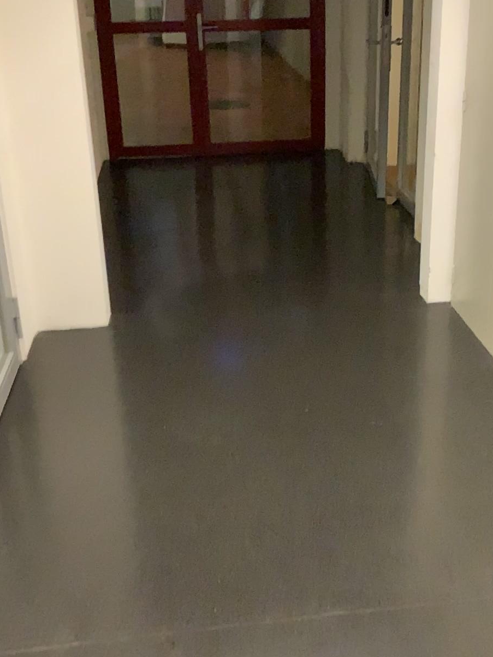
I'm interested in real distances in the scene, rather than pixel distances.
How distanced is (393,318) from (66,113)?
1681 millimetres

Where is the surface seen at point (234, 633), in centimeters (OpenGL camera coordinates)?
(-3, -76, -220)

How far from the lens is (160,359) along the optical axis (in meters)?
3.67

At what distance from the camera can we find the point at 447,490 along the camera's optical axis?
272 centimetres

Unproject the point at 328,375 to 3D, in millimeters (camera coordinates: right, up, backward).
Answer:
(325, -187, -3459)

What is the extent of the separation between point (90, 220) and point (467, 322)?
1735 millimetres

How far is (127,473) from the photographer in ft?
9.49

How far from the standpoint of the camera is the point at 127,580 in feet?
7.87

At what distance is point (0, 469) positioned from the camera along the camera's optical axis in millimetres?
2929

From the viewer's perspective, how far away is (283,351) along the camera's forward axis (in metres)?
3.68

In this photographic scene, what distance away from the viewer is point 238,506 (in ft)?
8.85

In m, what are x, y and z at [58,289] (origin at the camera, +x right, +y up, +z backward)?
(-0.84, 0.17, -3.93)

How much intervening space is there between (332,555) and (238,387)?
3.51ft

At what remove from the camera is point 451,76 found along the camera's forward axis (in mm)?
3566

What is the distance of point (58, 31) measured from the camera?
3.52 metres
